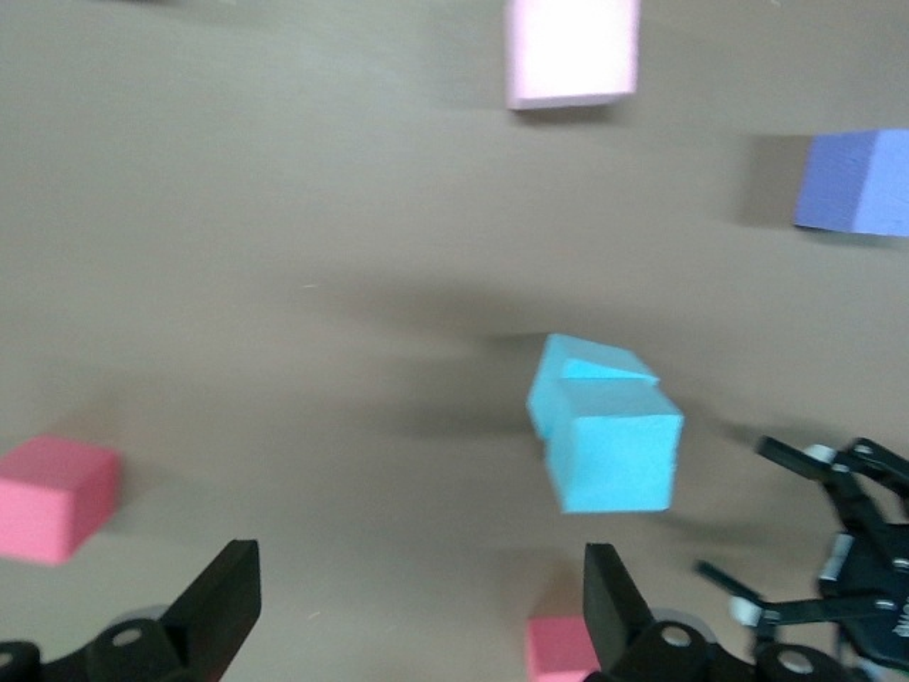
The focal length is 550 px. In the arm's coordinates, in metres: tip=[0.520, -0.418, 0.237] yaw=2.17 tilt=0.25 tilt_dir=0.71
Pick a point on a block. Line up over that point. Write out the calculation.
Block: pixel (58, 482)
Going straight down, the gripper lands at: (434, 321)
Error right in the picture ≈ -0.259 m
Error up in the picture ≈ -0.094 m
Picture right, in the arm's axes = (cos(yaw), sin(yaw)) = (cos(2.17), sin(2.17)) = (-0.564, 0.826)
Picture up, in the arm's axes = (-sin(yaw), cos(yaw)) = (-0.826, -0.564)
Move = error right × picture right + error up × picture up = -0.259 × (-0.564, 0.826) + (-0.094) × (-0.826, -0.564) = (0.224, -0.161) m
New position = tip + move = (0.520, -0.418) + (0.224, -0.161) = (0.744, -0.579) m
Length of the move = √(0.224² + (-0.161)²) = 0.276 m
Already lined up (within 0.02 m)? 0.276 ≥ 0.02, so no
